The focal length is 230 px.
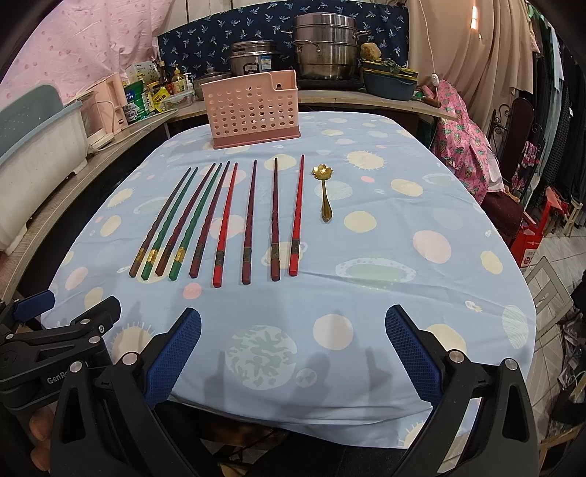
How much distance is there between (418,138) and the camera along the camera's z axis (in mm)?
820

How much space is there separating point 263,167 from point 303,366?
0.294m

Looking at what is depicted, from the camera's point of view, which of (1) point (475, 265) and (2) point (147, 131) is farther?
(2) point (147, 131)

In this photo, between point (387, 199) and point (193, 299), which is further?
point (387, 199)

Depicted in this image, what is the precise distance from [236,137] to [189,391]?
0.439 meters

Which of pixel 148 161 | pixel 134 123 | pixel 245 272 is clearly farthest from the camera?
pixel 134 123

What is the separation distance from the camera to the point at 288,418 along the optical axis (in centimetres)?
12.0

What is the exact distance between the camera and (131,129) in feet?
1.801

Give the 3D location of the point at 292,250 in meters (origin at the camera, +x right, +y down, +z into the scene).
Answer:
(-0.002, 0.004, 0.217)

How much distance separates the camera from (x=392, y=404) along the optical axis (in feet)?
0.383

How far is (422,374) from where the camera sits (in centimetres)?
6.8

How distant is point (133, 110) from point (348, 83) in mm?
924

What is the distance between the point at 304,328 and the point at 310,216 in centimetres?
13.1

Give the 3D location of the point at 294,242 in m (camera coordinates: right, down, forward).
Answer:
(0.000, -0.004, 0.224)

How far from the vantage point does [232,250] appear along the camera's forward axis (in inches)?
8.85

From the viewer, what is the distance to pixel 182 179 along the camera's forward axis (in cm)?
34.2

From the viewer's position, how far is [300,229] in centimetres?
23.8

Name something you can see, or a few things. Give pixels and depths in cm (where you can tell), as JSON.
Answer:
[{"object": "pink perforated utensil holder", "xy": [253, 108], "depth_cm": 37.7}, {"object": "red stool", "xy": [538, 235]}, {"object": "small gold spoon", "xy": [324, 191], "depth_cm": 28.6}, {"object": "blue basin", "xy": [390, 86], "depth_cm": 64.6}]
